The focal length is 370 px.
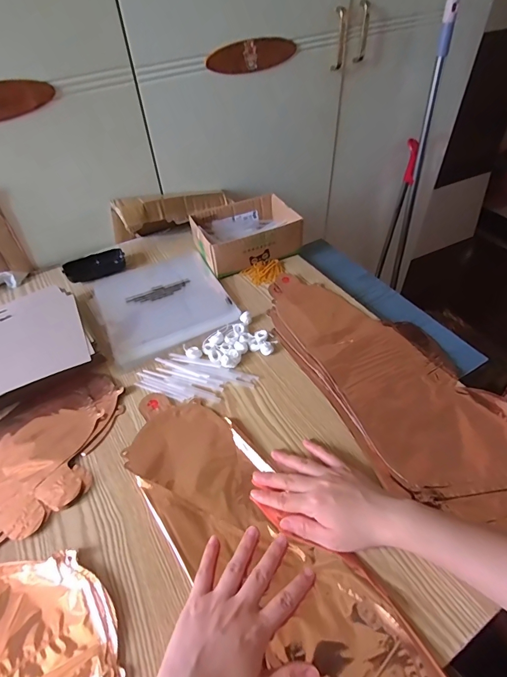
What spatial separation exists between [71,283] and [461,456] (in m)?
0.678

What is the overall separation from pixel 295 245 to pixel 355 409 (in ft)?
1.145

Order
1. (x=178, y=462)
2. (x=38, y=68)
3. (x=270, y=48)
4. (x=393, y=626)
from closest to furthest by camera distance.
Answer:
1. (x=393, y=626)
2. (x=178, y=462)
3. (x=270, y=48)
4. (x=38, y=68)

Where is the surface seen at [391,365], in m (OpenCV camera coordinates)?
(0.197, 0.039, 0.534)

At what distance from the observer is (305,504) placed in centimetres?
38.4

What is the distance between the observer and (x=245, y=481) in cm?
42.9

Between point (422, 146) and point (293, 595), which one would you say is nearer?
point (293, 595)

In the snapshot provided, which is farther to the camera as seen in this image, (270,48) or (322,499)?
(270,48)

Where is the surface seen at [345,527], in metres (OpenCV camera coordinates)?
(0.089, 0.183, 0.360)

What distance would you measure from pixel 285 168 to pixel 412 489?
898 mm

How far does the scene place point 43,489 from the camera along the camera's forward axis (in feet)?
1.404

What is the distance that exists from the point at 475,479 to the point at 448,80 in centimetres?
119.1

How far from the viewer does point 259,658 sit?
30.8 centimetres

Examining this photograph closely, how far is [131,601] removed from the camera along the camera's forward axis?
0.356 m

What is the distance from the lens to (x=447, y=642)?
0.328 meters

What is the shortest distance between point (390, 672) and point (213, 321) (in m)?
0.458

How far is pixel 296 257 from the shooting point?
719 millimetres

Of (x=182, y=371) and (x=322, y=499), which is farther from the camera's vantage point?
(x=182, y=371)

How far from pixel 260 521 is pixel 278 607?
0.082 meters

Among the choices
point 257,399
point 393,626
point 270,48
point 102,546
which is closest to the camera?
point 393,626

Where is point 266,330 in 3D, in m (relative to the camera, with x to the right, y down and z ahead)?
(0.021, -0.013, 0.589)

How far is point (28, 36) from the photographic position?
4.012 ft

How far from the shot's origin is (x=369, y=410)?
0.485m
